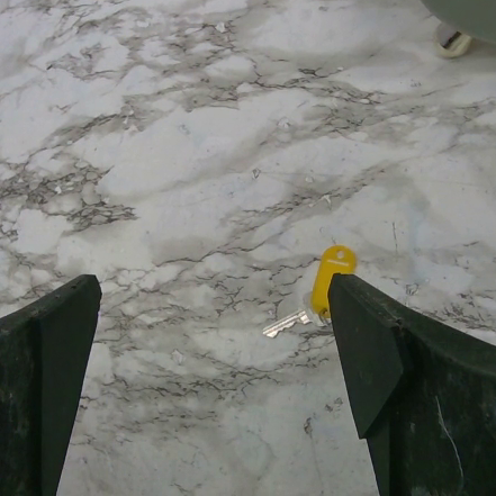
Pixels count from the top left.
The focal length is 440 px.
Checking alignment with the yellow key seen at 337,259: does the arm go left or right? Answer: Confirmed: right.
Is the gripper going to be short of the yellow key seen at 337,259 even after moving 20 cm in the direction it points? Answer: No.
